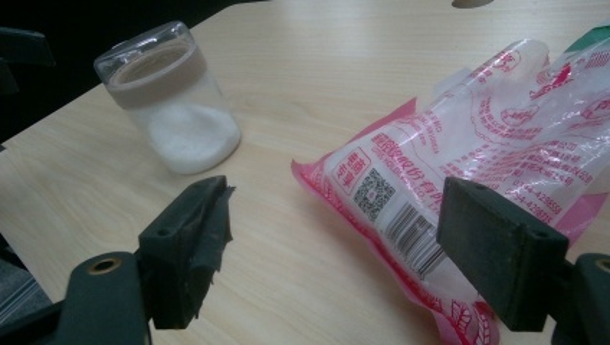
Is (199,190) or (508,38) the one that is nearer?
(199,190)

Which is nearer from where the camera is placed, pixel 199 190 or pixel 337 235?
pixel 199 190

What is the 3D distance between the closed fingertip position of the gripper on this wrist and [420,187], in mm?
52

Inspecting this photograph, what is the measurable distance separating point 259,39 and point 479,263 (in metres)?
0.50

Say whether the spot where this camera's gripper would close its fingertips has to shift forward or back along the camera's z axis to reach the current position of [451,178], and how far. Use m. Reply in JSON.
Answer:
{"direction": "back", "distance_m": 0.019}

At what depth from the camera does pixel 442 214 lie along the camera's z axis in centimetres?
9.7

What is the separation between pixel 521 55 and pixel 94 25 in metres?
1.26

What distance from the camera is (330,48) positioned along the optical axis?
0.41 metres

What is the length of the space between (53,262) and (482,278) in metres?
0.31

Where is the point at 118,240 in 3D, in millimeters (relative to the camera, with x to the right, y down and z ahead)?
(-151, 56, 252)

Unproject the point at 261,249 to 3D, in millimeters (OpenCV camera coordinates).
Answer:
(-29, 52, 209)

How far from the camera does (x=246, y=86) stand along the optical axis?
1.281ft

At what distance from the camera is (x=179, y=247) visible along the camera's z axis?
0.07m

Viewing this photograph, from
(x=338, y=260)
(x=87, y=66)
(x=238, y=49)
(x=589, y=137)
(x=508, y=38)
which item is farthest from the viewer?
(x=87, y=66)

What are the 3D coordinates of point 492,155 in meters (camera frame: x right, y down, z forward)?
(0.094, -0.008, 0.156)

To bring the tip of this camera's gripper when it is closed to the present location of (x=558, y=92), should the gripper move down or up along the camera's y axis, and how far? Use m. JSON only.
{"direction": "up", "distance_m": 0.049}

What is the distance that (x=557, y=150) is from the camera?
0.416ft

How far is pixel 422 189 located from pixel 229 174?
0.18m

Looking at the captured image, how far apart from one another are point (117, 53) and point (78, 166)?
18.6 cm

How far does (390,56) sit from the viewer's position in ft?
1.15

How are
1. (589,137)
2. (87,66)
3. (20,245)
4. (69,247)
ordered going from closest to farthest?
1. (589,137)
2. (69,247)
3. (20,245)
4. (87,66)

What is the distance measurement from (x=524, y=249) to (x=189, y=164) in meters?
0.26

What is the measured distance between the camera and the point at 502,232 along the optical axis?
0.234ft

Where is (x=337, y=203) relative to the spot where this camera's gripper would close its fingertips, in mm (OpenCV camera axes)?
(11, 12, 77)

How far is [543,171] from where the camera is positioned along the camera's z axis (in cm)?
12.4

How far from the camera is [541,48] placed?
18.6 centimetres

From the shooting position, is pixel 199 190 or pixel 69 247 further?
pixel 69 247
